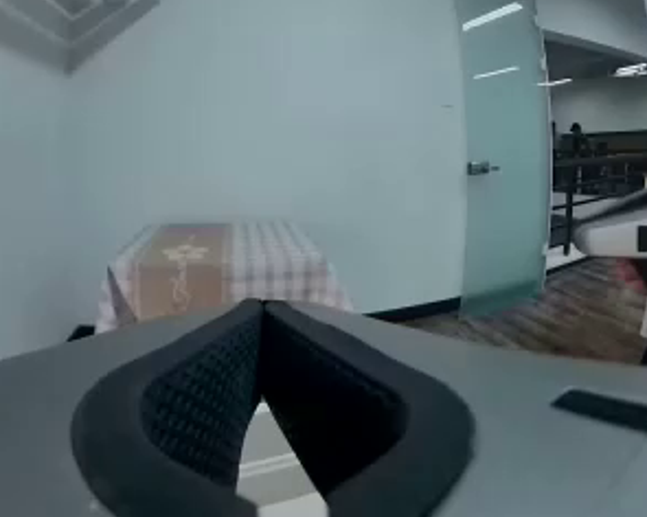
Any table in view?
Yes.
